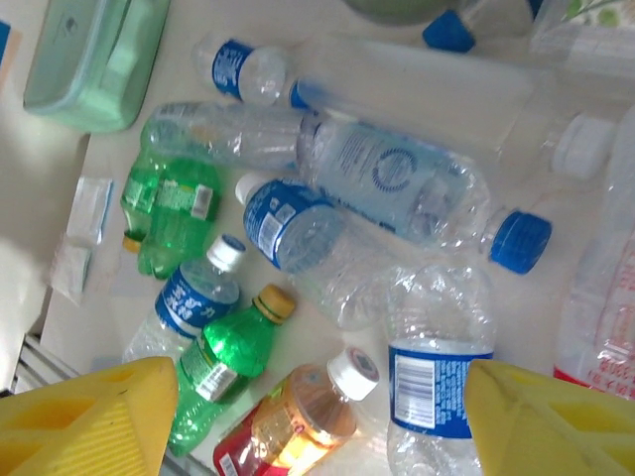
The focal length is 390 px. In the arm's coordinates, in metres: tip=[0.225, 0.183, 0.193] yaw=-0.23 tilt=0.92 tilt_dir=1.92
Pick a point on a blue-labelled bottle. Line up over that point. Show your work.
Blue-labelled bottle: pixel (437, 377)
Spot straight below the gripper: (467, 359)
Error right in the picture ≈ -0.015 m
Error up in the picture ≈ -0.010 m
Picture right, in the arm's axes = (cos(yaw), sin(yaw)) = (cos(-0.23), sin(-0.23)) = (0.974, -0.228)
Picture up, in the arm's axes = (-sin(yaw), cos(yaw)) = (0.228, 0.974)
Move = error right × picture right + error up × picture up = -0.015 × (0.974, -0.228) + (-0.010) × (0.228, 0.974) = (-0.017, -0.006) m
New position = tip + move = (0.225, 0.183) + (-0.017, -0.006) = (0.208, 0.177) m
Length of the move = √((-0.017)² + (-0.006)²) = 0.018 m
Already lined up (within 0.02 m)? 0.018 < 0.02, so yes
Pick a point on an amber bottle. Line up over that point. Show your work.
Amber bottle: pixel (308, 416)
Spot straight below the gripper: (467, 359)
Error right in the picture ≈ -0.100 m
Error up in the picture ≈ -0.037 m
Picture right, in the arm's axes = (cos(yaw), sin(yaw)) = (cos(-0.23), sin(-0.23)) = (0.974, -0.228)
Picture up, in the arm's axes = (-sin(yaw), cos(yaw)) = (0.228, 0.974)
Move = error right × picture right + error up × picture up = -0.100 × (0.974, -0.228) + (-0.037) × (0.228, 0.974) = (-0.106, -0.013) m
New position = tip + move = (0.225, 0.183) + (-0.106, -0.013) = (0.119, 0.170) m
Length of the move = √((-0.106)² + (-0.013)²) = 0.107 m
Already lined up (within 0.02 m)? 0.107 ≥ 0.02, so no
